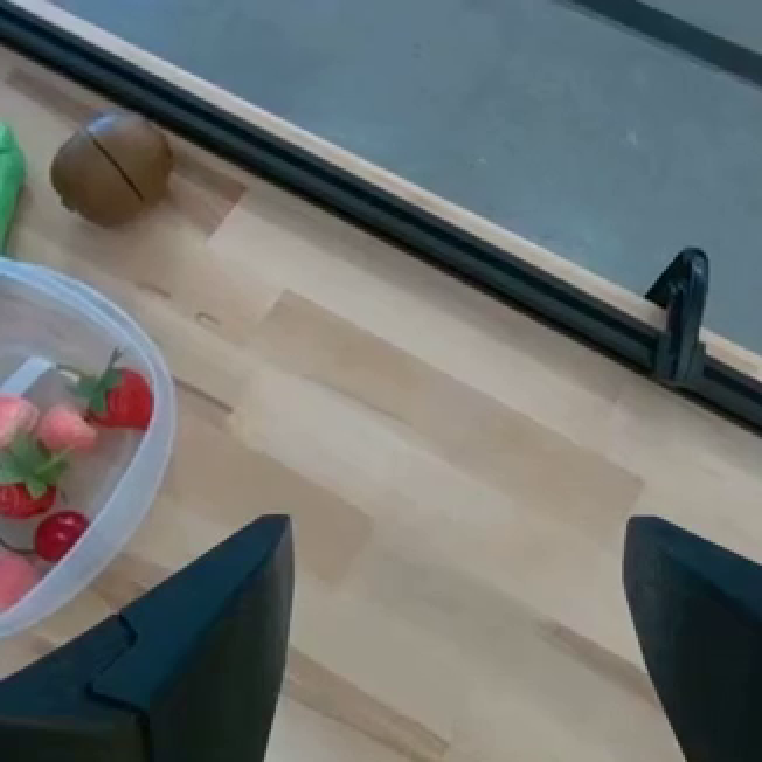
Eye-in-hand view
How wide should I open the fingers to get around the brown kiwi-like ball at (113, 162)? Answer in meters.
Probably around 0.066 m.
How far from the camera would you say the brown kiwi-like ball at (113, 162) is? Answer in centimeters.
That's 40.0 cm.
